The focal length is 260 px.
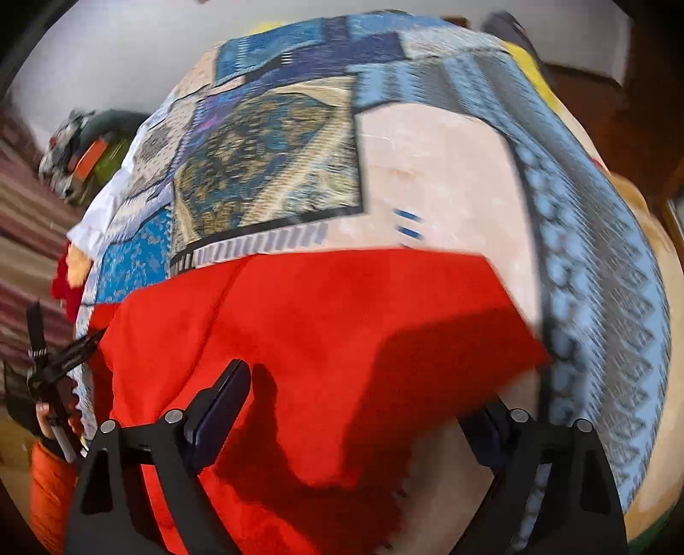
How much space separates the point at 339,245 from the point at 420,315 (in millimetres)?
77

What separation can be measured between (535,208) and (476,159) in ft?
0.141

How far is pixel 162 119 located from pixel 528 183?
705mm

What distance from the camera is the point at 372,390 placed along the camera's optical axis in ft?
0.302

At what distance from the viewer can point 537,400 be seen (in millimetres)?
83

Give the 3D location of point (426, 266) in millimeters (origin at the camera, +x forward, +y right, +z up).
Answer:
(108, 35, 9)

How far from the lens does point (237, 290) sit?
0.141m

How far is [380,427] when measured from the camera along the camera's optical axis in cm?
8.6

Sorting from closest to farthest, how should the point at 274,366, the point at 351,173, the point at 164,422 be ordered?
the point at 164,422, the point at 274,366, the point at 351,173

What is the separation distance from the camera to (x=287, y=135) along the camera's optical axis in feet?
0.605

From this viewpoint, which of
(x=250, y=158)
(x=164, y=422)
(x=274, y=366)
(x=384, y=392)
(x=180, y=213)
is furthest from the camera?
(x=180, y=213)

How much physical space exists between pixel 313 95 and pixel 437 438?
0.255m

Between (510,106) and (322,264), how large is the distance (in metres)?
0.204

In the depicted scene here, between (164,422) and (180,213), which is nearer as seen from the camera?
(164,422)

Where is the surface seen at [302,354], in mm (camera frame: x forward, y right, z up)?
(112, -19, -29)

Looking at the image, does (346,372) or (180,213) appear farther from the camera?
(180,213)

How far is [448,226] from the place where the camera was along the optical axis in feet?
0.413

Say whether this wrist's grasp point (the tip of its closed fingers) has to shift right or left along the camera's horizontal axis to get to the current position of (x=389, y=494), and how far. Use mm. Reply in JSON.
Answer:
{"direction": "right", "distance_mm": 19}

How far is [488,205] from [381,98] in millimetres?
115

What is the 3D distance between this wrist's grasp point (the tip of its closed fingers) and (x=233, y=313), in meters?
0.067

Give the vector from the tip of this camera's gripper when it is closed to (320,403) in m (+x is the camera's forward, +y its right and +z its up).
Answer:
(-0.031, -0.011, -0.010)

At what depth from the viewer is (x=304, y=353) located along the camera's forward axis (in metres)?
0.111

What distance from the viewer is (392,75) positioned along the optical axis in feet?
0.630

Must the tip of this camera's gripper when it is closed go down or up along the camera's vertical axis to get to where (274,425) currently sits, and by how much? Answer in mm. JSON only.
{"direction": "down", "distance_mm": 25}

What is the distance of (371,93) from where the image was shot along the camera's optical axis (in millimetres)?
163

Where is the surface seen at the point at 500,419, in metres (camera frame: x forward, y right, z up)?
(0.066, 0.050, -0.042)

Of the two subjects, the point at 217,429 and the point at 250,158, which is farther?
the point at 250,158
